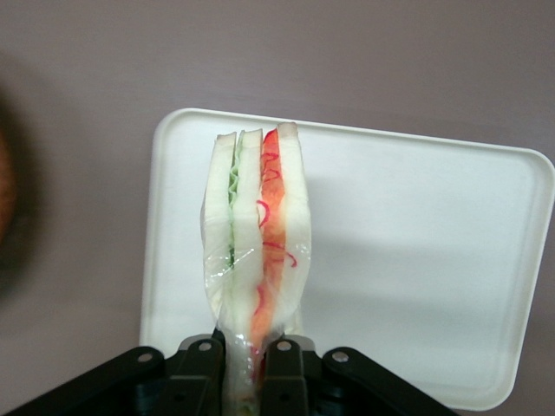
Q1. ok so the wrapped wedge at pixel (256, 251) and the tray at pixel (416, 261), which one is further away from the camera in this shot
a: the wrapped wedge
b: the tray
A1. b

Q2. How far from the tray at pixel (416, 261) is the wrapped wedge at pixel (256, 251)?
a: 39.6cm
b: 25.1cm
A2. b

Q3. What's the straight distance from the spot at (501, 56) over to the spot at (159, 113)?
a: 32.7cm
b: 71.3cm
A3. a

Q4. The spot at (114, 294) is how far from the camera?
a: 34.5cm
b: 66.3cm
c: 127.3cm
A4. a

Q5. I need to know: is the spot at (464, 172) over 23cm from the camera?
a: Yes
b: No
A5. a

Q6. Where along the depth axis is the spot at (501, 56), counting from the camera?
a: 14.2cm
b: 31.2cm
A6. b

Q7. How far into the scene is the spot at (515, 168), counting from the camera?
a: 32.2cm
b: 11.9cm
c: 19.6cm
A7. a

Q8. So how far away from us is the spot at (240, 81) in this picture?
a: 32.0cm
b: 68.7cm
A8. a

